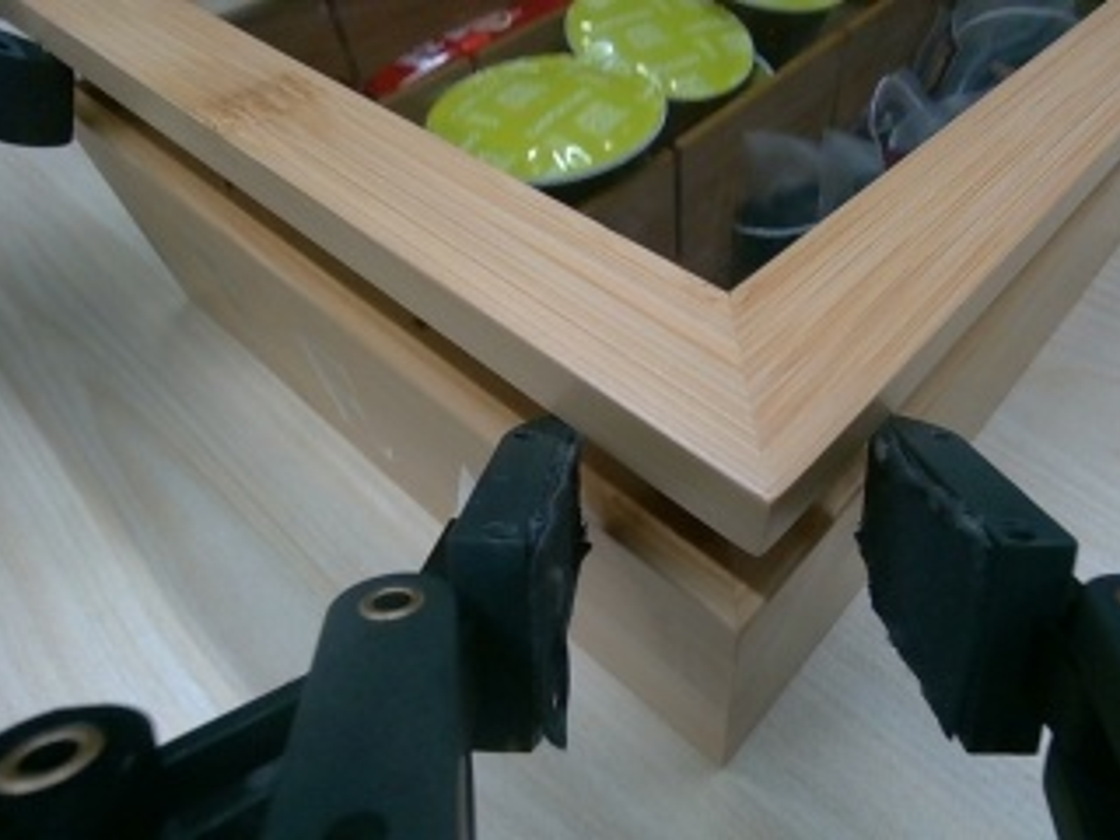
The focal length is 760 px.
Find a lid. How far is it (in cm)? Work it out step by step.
Pixel: (558, 117)
Edge pixels: (428, 120), (663, 120)
Apparent span = 663 - 428 = 235 px
Physical span: about 5.2 cm
Depth = focal length * physical span / apparent span = 760 * 5.2 / 235 = 16.8 cm
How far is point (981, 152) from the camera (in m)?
0.126
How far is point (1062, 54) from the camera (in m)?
0.162
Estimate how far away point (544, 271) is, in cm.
9.5
